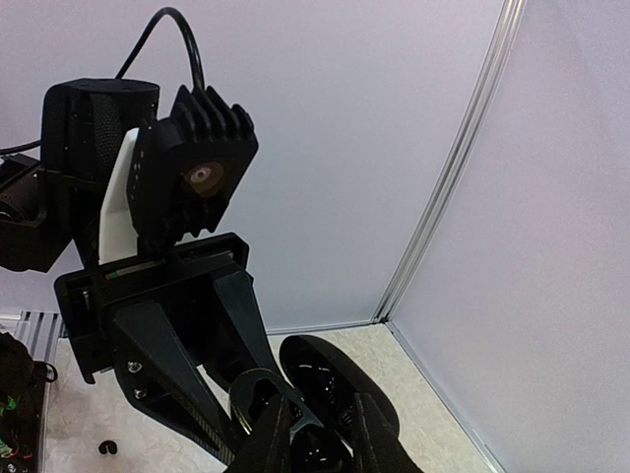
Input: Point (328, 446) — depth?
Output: 8.8cm
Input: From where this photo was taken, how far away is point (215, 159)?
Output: 9.8cm
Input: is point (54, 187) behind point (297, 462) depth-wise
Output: yep
